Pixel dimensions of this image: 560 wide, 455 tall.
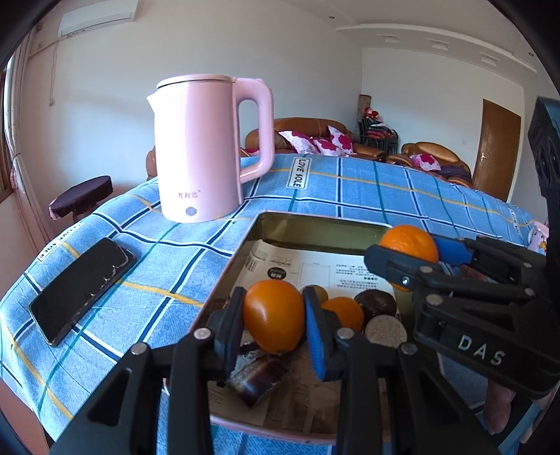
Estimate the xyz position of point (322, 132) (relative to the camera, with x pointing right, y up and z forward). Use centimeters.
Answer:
(68.9, 152.3, 273.4)

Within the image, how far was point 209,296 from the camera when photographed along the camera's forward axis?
12.8 centimetres

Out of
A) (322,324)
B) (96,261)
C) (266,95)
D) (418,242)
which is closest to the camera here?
(322,324)

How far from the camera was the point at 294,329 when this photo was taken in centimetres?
9.8

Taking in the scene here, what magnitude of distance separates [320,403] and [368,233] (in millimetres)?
175

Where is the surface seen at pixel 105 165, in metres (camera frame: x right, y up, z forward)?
(-1.585, 0.698, 1.461)

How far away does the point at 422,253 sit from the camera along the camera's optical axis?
0.107 m

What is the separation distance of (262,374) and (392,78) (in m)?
4.905

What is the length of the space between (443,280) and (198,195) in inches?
11.48

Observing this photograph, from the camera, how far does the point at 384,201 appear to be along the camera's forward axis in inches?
13.46

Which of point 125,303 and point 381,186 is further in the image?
point 381,186

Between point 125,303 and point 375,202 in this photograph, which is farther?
point 375,202

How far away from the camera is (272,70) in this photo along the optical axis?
7.034 feet

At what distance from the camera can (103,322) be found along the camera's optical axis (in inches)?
5.68

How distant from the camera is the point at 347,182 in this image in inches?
14.85

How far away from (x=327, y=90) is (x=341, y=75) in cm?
58.0

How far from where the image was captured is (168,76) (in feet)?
4.803
